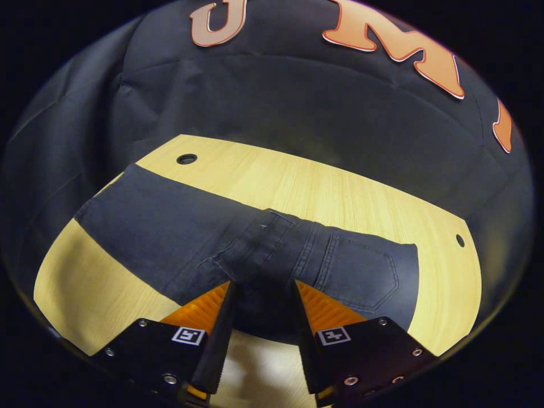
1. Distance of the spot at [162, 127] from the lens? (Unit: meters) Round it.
Maybe 0.55 m.
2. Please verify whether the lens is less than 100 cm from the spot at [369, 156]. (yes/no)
yes
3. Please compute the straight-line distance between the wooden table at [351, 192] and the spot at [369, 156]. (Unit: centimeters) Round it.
I get 13 cm.
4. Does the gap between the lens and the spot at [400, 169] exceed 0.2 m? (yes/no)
yes
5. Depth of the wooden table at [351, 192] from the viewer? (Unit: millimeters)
Close to 396 mm.
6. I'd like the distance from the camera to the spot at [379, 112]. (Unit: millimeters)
I'd say 306 mm.
